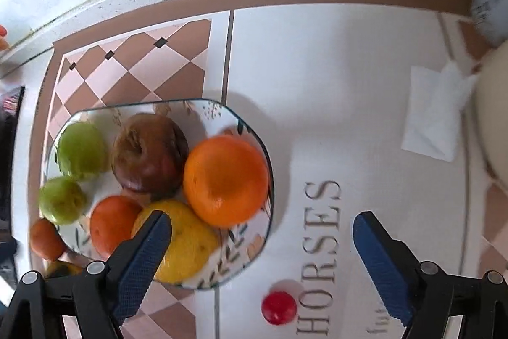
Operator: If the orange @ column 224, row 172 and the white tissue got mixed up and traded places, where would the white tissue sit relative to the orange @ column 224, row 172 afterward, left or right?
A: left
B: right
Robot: A
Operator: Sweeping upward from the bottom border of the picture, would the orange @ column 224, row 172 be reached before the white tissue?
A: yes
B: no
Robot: A
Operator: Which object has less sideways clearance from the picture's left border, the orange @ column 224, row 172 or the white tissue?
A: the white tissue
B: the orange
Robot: B
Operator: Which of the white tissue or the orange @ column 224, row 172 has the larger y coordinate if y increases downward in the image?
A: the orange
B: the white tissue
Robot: A
